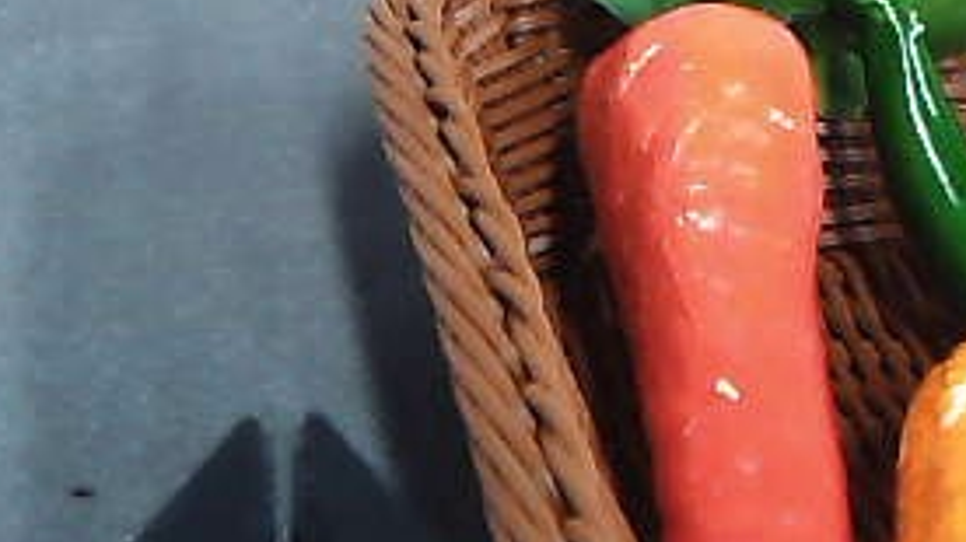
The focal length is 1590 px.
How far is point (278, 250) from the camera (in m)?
0.323
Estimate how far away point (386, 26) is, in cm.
27.2
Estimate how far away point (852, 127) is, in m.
0.296
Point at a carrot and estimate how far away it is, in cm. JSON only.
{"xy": [698, 138], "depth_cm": 25.5}
